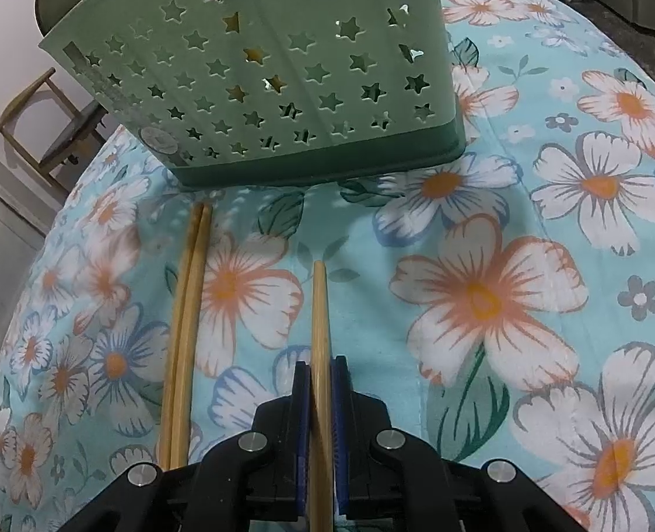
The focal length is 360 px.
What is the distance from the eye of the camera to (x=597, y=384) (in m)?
0.083

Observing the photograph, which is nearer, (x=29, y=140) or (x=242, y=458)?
(x=242, y=458)

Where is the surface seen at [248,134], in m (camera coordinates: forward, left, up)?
(0.164, 0.038, 0.064)

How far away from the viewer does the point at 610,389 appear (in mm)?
80

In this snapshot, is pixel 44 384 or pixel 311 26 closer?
pixel 311 26

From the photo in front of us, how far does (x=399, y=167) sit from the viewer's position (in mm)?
163

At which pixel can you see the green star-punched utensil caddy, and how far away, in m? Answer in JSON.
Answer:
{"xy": [263, 74], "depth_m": 0.130}

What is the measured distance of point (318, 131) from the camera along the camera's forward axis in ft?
0.517

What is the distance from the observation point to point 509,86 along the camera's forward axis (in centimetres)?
16.6

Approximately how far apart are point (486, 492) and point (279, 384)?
8.3cm

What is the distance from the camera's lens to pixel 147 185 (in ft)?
0.759

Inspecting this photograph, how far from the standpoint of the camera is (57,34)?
0.102 meters

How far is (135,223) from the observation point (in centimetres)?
20.8

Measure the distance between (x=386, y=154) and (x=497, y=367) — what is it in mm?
108

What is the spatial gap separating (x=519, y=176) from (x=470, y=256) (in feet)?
0.155

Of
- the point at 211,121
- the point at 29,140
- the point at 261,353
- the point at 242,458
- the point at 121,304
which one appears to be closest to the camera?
the point at 242,458

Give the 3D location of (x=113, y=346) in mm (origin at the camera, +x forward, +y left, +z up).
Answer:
(164, 114, -42)

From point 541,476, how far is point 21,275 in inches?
77.03
